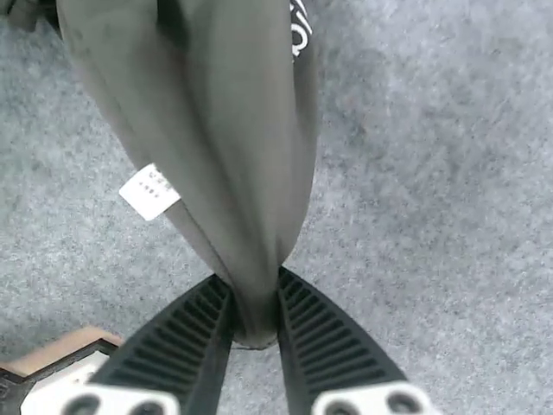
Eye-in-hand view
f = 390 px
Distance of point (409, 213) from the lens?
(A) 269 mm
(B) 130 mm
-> A
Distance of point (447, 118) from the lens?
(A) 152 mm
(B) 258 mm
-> B
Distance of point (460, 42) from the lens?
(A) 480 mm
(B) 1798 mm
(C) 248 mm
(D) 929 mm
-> C
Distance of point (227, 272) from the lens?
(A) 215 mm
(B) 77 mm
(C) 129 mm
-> C
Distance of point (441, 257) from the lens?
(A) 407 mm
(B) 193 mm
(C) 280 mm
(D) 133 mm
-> C
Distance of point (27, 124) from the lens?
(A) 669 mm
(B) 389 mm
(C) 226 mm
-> C
